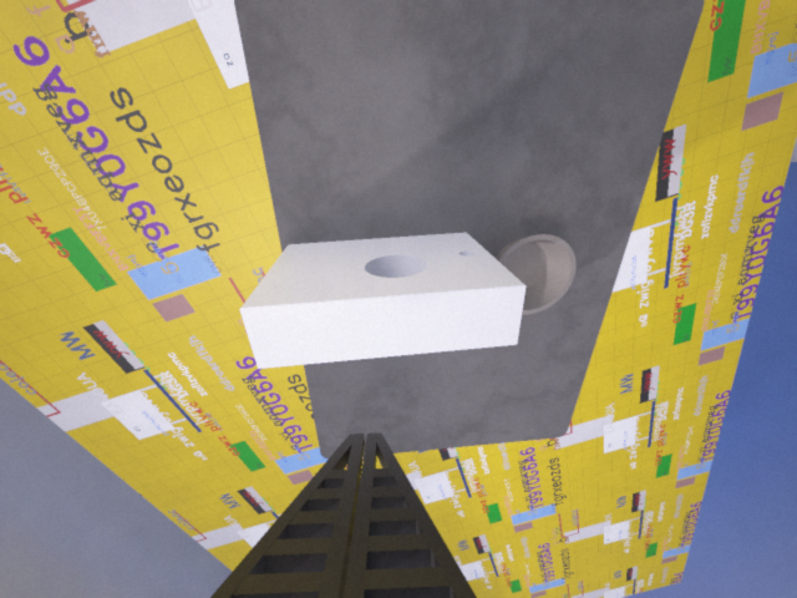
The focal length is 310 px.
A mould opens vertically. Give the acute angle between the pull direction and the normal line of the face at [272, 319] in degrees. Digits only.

0

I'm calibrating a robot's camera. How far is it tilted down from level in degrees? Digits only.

63

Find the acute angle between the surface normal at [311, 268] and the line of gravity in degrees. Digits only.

90

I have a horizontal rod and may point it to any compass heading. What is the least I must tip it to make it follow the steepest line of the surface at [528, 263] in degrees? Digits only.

0

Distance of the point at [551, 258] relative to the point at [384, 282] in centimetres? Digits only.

17.3

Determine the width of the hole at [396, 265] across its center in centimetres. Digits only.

4.2

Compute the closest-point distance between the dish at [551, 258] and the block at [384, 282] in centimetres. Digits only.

1.4

